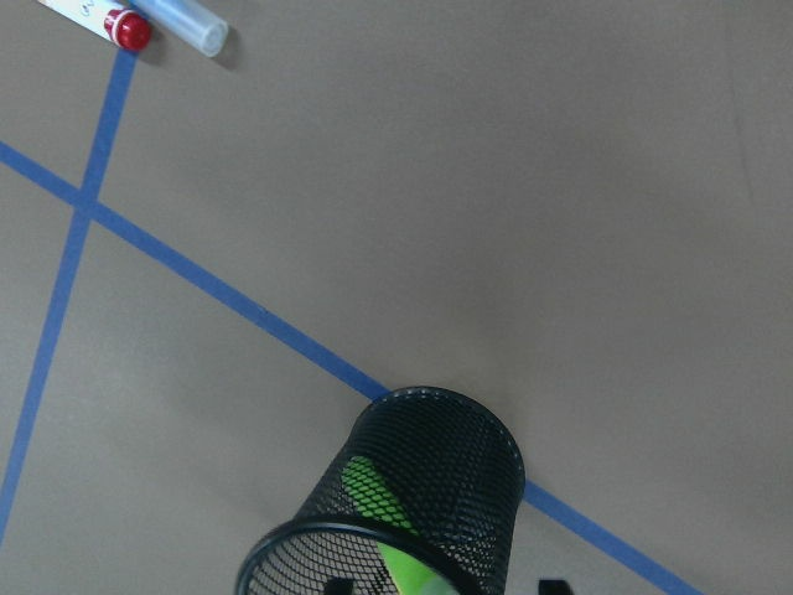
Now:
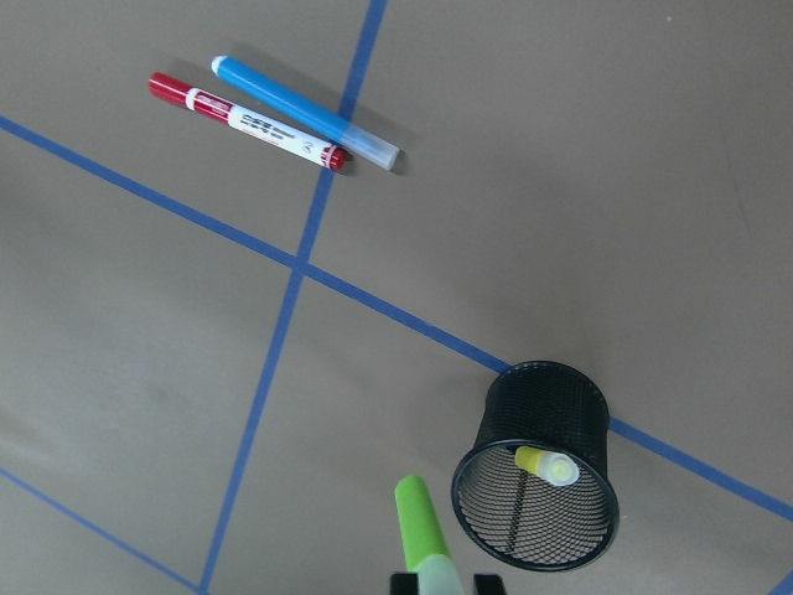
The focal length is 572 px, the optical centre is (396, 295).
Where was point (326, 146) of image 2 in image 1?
[114, 8]
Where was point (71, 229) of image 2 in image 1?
out of view
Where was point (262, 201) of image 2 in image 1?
[31, 97]
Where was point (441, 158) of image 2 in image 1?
[295, 41]
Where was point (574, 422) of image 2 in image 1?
[458, 496]
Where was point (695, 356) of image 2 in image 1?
[665, 401]
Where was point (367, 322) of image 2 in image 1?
[181, 303]
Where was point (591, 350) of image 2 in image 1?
[507, 376]
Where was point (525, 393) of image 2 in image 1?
[394, 436]
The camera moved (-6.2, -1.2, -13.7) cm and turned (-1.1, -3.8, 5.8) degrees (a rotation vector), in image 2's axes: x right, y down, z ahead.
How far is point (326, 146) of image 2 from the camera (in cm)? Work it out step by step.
In image 1: (114, 8)
Lens distortion: small
Corrected for the turn = (114, 8) rotated by (1.1, 3.8, -5.8) degrees = (130, 31)
Disparity in x = 130 - 326 = -196 px
Pixels from centre = 130 - 396 = -266 px
Depth = (focal length * move right - pixels from centre * move ahead) / disparity = (572 * (-6.2) - (-266) * (-13.7)) / (-196) = (-3546.4 - 3644.2) / (-196) = -7190.6 / (-196) = 36.7 cm
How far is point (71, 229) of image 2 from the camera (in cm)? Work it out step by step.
In image 1: out of view, so can't triangulate
Depth ~ 47.2 cm
